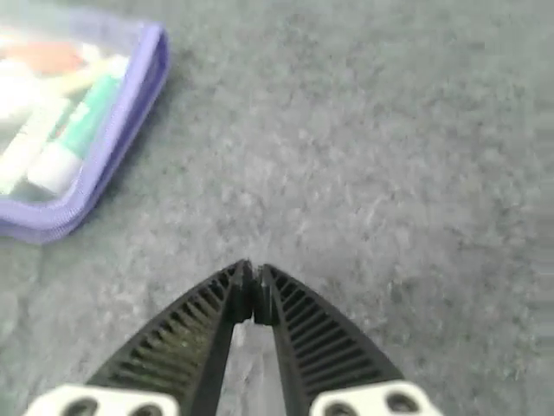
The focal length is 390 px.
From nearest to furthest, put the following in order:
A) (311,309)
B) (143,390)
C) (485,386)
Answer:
1. (143,390)
2. (311,309)
3. (485,386)

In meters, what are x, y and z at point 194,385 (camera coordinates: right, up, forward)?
(-0.019, -0.036, 0.080)

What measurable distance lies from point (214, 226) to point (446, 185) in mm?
127

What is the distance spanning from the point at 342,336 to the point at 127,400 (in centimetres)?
5.1

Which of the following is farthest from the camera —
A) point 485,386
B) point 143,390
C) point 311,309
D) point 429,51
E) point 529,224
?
point 429,51

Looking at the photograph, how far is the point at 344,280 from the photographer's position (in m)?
0.192

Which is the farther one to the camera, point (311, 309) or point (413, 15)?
point (413, 15)

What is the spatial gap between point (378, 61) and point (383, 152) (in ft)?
0.222

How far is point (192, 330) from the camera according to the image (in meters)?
0.099

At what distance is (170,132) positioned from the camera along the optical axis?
0.229 meters

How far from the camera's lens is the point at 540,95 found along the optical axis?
23.8 cm

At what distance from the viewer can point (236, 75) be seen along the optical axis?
0.246 metres

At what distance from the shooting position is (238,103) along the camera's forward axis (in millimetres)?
237

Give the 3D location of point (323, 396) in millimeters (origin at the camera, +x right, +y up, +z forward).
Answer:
(7, -37, 77)

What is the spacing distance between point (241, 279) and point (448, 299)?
4.53 inches

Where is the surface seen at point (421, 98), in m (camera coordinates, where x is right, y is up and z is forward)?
(0.082, 0.067, 0.238)

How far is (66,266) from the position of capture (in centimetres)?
19.6

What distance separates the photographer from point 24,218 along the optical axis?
0.610 ft

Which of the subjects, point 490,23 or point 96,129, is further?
point 490,23

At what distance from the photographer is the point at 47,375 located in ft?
0.575

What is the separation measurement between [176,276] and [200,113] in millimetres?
100

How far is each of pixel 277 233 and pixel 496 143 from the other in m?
0.136
